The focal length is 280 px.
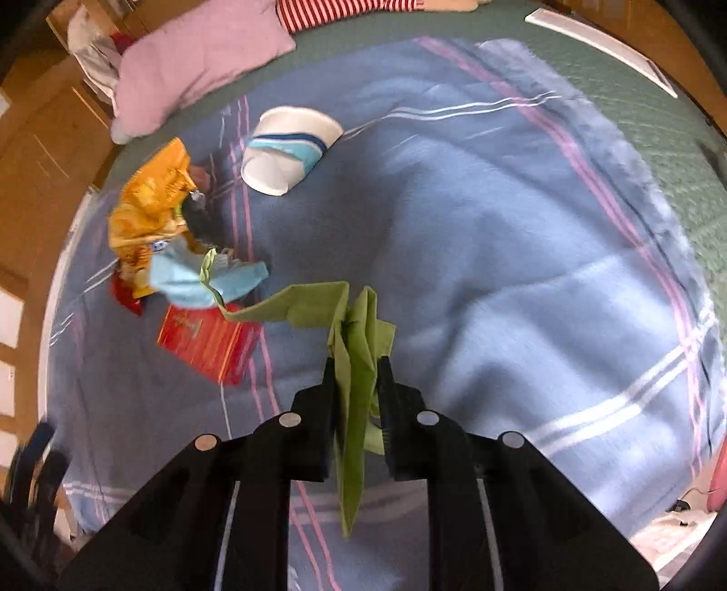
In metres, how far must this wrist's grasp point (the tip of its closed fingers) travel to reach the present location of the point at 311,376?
0.054

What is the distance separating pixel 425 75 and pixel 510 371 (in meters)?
0.354

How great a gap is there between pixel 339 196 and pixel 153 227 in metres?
0.168

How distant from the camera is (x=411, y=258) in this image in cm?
18.3

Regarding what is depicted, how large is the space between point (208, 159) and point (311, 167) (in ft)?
0.602

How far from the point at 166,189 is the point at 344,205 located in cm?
16.5

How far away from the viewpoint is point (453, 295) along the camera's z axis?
0.167 metres

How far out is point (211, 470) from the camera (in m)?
0.053

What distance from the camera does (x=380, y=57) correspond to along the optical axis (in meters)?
0.321

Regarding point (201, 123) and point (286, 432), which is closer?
point (286, 432)

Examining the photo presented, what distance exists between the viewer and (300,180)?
0.236 m

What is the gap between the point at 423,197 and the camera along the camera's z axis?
0.647 ft

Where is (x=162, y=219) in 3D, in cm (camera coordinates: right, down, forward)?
(-17.3, -6.6, 19.4)

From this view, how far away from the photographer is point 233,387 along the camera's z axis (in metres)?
0.179

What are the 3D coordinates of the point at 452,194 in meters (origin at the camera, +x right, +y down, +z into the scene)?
(0.069, -0.075, 0.192)

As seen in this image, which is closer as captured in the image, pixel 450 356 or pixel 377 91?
pixel 450 356

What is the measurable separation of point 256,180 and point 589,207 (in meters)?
0.295

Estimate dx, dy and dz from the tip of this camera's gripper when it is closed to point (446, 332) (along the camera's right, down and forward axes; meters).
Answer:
(0.050, -0.014, 0.031)

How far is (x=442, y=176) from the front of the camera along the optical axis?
0.655ft

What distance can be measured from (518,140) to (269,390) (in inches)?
11.67

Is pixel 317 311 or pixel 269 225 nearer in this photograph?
pixel 317 311

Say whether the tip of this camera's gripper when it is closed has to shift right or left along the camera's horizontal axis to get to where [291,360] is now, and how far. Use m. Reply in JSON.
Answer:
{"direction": "left", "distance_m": 0.047}

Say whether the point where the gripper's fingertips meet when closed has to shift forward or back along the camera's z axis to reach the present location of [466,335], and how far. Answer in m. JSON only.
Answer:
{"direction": "forward", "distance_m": 0.027}

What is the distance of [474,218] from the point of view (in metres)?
0.182

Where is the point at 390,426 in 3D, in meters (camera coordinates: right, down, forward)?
(0.009, 0.037, 0.073)

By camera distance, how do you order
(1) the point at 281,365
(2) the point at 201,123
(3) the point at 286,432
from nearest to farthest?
1. (3) the point at 286,432
2. (1) the point at 281,365
3. (2) the point at 201,123

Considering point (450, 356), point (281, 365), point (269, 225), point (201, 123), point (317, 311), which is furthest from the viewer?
point (201, 123)
